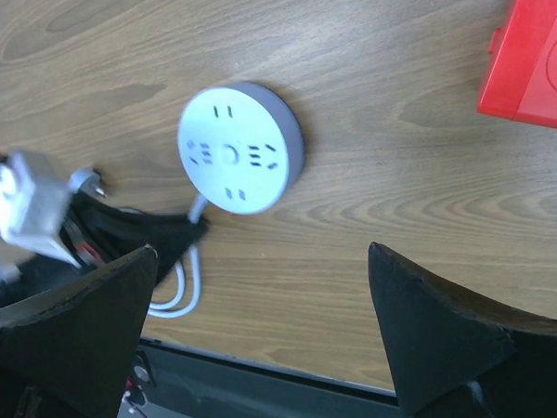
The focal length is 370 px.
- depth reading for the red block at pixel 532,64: 151 mm
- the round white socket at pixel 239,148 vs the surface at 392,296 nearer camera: the surface at 392,296
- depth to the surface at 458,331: 76 mm
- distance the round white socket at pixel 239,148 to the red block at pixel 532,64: 180 mm
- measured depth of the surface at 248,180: 280 mm
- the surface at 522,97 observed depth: 157 mm
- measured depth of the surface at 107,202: 429 mm
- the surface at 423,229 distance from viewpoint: 265 mm
